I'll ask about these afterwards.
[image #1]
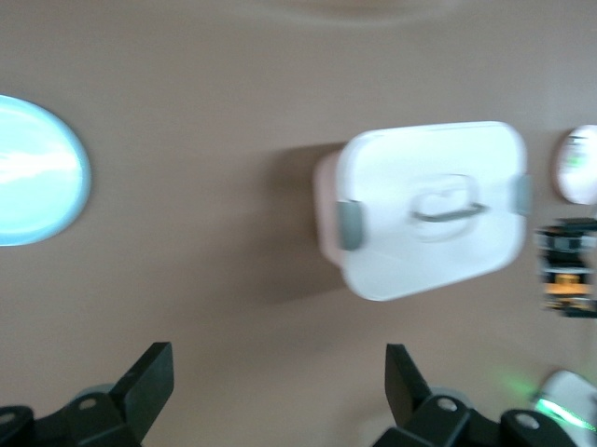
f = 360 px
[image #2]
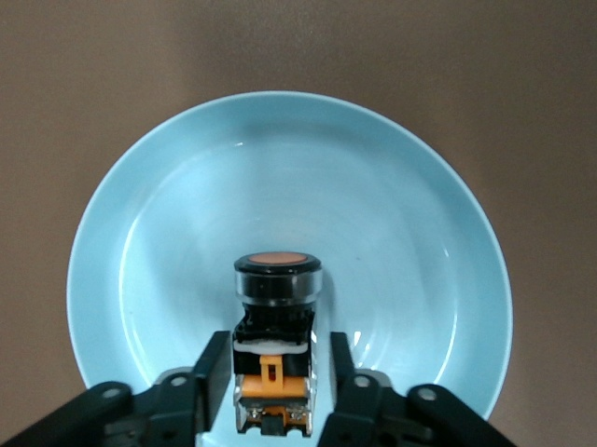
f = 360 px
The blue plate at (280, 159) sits 15 centimeters from the camera.
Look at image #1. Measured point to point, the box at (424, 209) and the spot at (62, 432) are 49 centimeters apart.
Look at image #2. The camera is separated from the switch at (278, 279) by 13 centimeters.
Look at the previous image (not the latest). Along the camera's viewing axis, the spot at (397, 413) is 13 centimeters out.
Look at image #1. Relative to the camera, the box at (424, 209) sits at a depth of 52 centimeters.
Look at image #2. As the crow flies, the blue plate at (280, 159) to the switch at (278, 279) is 5 centimeters.
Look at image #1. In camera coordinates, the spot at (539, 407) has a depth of 92 centimeters.
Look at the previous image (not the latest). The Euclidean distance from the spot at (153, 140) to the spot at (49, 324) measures 30 centimeters.
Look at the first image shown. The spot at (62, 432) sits 10 centimeters from the camera.
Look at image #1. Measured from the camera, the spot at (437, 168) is 51 centimeters away.
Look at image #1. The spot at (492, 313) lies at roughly 82 centimeters from the camera.
